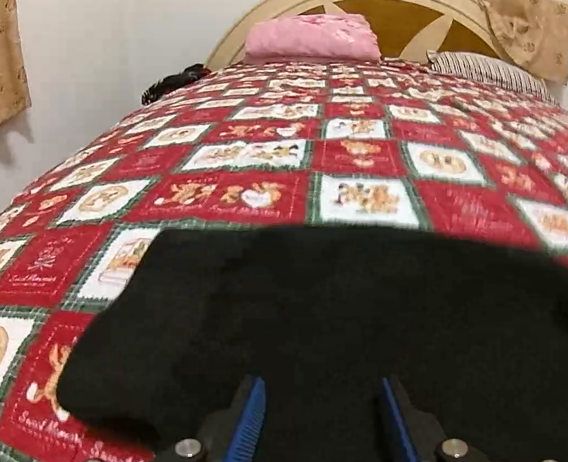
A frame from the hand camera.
> Has the red-and-white teddy-bear patchwork bedspread at pixel (275, 188) got more than 200 millimeters of space between it and the camera? (Y/N)
It may not be in the frame, in which case answer 'absent'.
Y.
> How far away does the spot at pixel (391, 427) sit from the point where this was shot (mm)? Roughly is fine.
That's 81 millimeters.
> Find the depth of the black fleece pants at pixel (385, 341). (in mm) Roughly is fine. It may not be in the frame, in which case answer 'absent'.
127 millimeters from the camera.
